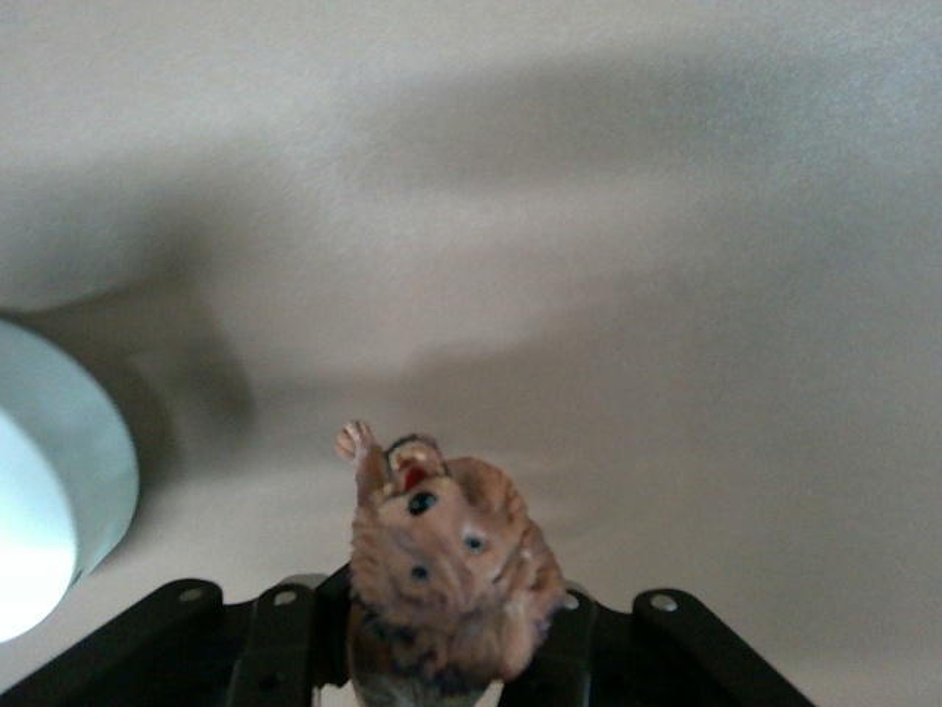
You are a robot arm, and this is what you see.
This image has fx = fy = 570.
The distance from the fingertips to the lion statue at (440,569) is 7.0 centimeters.
